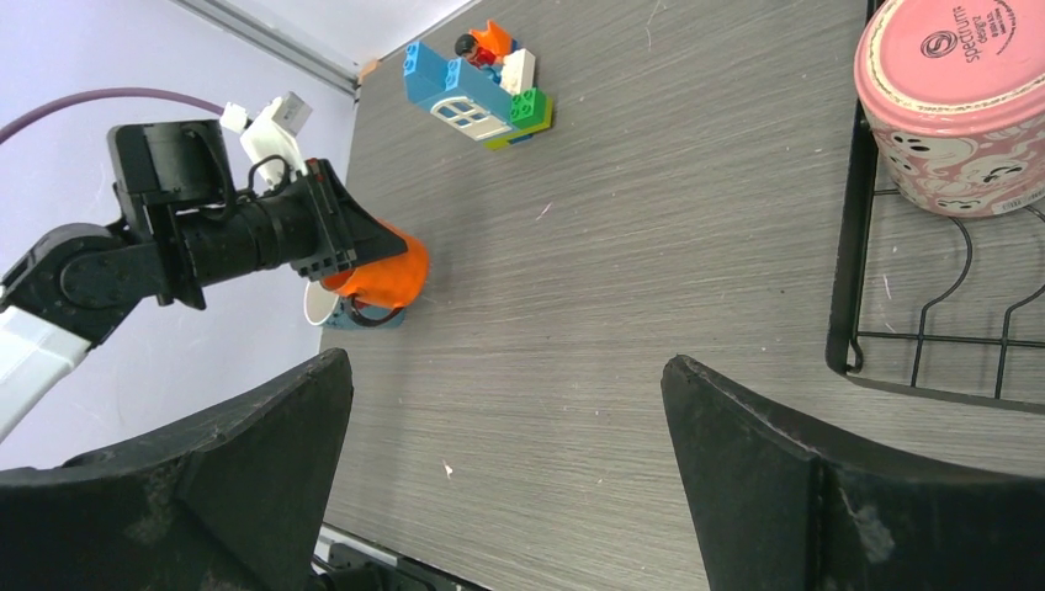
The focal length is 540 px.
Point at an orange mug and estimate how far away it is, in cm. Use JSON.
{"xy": [382, 283], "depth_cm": 53.7}
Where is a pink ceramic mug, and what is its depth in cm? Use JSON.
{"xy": [948, 52], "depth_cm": 22.2}
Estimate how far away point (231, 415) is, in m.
0.095
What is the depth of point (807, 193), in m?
0.381
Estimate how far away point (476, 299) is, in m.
0.596
